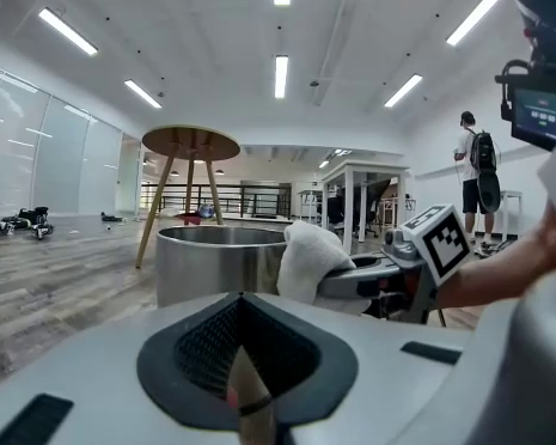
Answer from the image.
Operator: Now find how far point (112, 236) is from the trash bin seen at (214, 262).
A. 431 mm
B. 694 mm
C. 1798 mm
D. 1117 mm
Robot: C
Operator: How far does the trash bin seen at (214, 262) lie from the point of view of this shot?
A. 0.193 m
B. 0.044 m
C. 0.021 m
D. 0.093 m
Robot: A
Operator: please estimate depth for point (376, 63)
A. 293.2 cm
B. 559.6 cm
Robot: A
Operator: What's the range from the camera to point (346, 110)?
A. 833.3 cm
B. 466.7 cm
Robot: B
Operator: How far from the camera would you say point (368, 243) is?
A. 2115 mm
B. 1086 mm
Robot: A
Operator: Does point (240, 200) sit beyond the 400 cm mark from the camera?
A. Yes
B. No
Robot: A
